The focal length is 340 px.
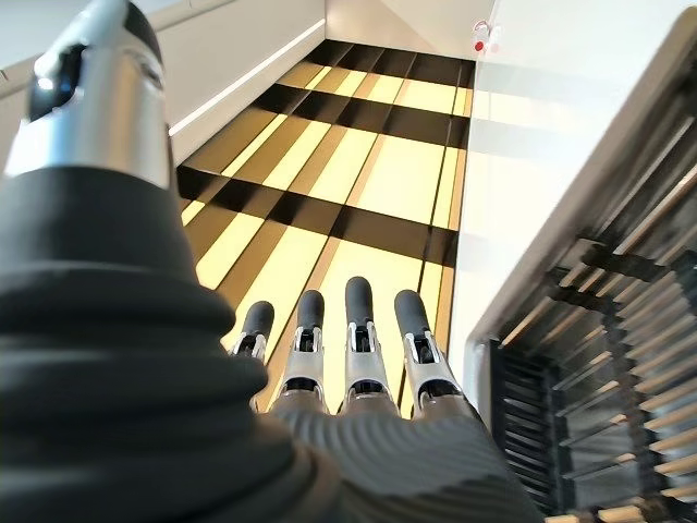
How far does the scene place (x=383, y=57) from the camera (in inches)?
63.20

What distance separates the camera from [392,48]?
1.647m

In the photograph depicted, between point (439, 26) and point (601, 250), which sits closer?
point (601, 250)

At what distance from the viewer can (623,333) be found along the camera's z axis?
13.39 inches

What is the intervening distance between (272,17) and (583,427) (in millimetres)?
1365

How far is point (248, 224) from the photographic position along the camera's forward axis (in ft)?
2.959

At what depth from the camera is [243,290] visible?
30.03 inches

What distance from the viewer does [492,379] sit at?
0.442m

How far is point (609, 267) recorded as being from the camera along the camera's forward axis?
1.058 ft

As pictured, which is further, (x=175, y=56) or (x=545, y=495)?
(x=175, y=56)

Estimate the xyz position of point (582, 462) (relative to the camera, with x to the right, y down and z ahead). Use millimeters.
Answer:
(252, 218, 342)

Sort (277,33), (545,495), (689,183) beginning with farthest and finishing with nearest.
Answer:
1. (277,33)
2. (545,495)
3. (689,183)

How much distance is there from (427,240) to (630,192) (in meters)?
0.545

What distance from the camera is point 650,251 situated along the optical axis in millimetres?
294

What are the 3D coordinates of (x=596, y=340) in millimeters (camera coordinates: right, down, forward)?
(293, 107, 378)

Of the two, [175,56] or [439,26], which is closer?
[175,56]

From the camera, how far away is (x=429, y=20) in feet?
4.985

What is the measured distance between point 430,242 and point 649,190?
543 millimetres

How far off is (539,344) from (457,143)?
3.004ft

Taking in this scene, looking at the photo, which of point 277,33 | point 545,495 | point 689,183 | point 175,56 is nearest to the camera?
point 689,183

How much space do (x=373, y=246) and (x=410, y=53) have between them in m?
1.212

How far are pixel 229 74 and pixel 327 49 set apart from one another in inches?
31.30

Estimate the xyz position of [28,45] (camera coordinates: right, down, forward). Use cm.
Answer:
(-51.1, -33.7, 58.7)
